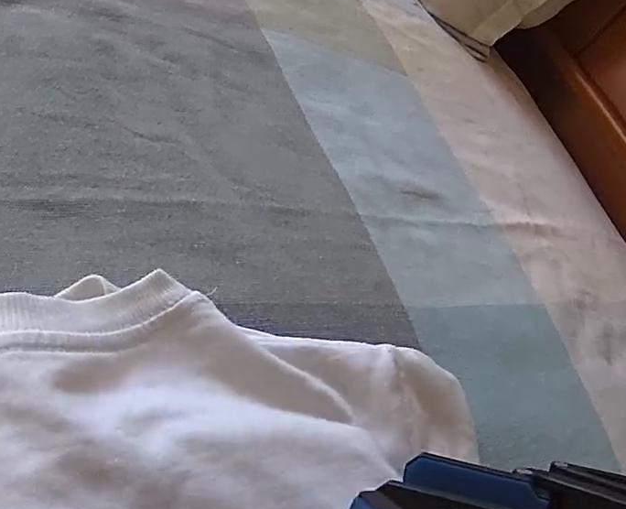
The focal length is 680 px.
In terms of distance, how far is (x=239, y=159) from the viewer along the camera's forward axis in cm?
37.0

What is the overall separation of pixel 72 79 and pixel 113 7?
88 millimetres

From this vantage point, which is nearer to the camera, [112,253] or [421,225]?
[112,253]

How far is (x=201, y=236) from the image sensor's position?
315 mm

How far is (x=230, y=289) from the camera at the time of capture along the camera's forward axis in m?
0.305

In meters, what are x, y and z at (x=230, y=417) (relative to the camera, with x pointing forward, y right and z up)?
(0.228, -0.028, -0.056)

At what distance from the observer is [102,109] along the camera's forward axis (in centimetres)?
32.7

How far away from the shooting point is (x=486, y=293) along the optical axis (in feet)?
1.490

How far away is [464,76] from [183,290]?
1.766 feet

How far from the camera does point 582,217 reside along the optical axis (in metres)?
0.673

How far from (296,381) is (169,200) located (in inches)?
4.39

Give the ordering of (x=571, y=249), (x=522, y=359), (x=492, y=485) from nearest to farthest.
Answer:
1. (x=492, y=485)
2. (x=522, y=359)
3. (x=571, y=249)

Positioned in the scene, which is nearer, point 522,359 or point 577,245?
point 522,359

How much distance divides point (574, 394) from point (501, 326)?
81mm

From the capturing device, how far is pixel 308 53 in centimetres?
50.7

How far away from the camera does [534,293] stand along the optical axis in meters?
0.500

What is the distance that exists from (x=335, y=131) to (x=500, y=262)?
0.156 meters

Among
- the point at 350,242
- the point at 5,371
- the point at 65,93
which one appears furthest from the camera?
the point at 350,242

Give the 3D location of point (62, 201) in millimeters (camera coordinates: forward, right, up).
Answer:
(277, -106, 24)

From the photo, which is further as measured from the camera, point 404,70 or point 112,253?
point 404,70

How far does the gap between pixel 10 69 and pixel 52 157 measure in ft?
0.202

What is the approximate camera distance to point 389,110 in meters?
0.539

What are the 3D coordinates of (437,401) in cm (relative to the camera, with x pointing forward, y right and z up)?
(30.5, 5.9, -6.5)
